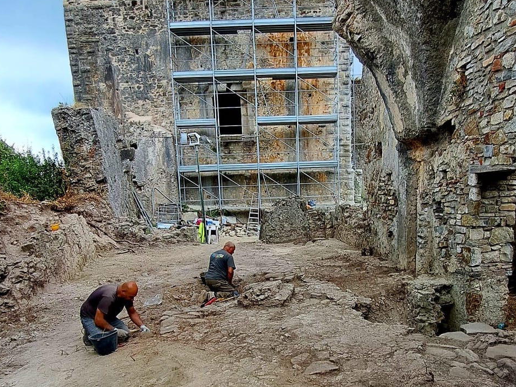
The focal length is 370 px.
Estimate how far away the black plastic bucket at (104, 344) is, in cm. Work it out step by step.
Edge pixels: (88, 339), (117, 339)
Real size ≈ 32.4 cm
Size in the image = 117 - 88 = 29 px
Depth = focal length * real size / size in the image = 370 * 32.4 / 29 = 413.4 cm
